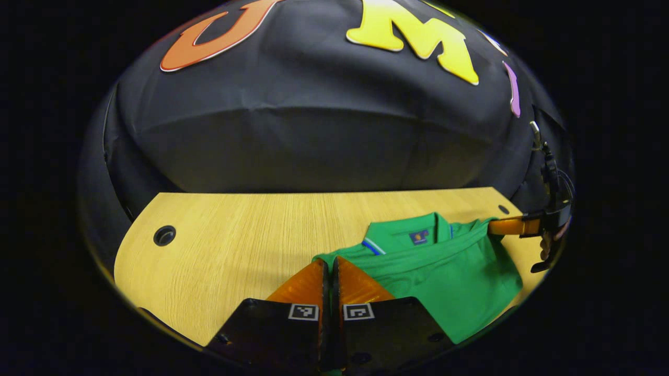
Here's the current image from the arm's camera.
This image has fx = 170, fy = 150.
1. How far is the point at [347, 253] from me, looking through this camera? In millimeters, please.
199
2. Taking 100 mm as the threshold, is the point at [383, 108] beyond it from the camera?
Yes
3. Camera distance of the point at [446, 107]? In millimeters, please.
247
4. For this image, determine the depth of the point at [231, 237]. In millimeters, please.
200
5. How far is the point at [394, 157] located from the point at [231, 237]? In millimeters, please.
327
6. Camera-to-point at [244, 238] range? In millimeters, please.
203
